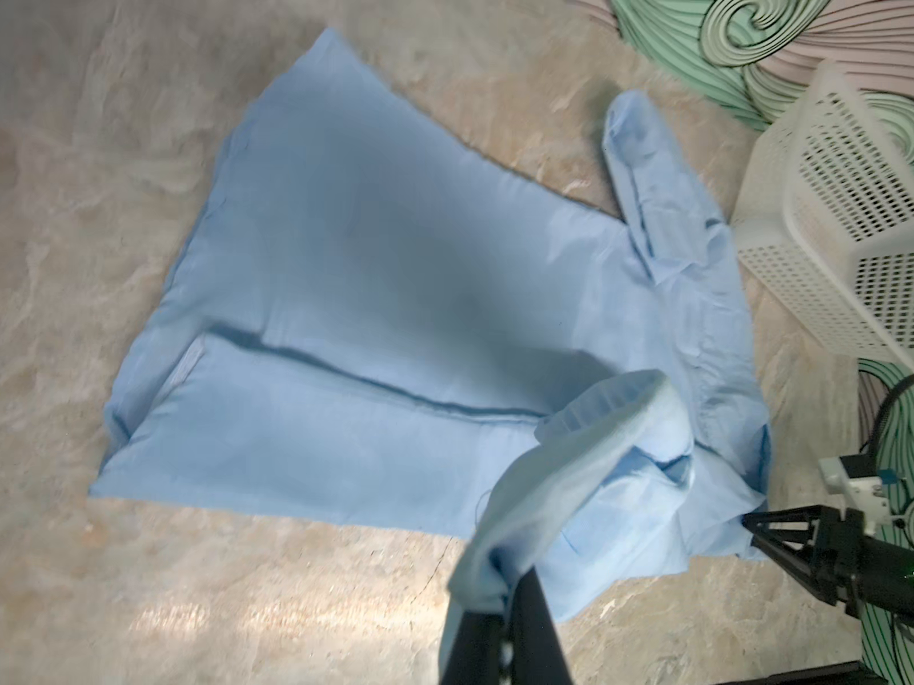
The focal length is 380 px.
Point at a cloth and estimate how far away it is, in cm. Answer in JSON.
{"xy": [399, 303], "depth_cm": 33.6}
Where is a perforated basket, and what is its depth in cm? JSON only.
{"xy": [836, 220], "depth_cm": 64.1}
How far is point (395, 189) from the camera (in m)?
0.344
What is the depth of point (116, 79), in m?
0.270
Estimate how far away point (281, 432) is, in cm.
28.7
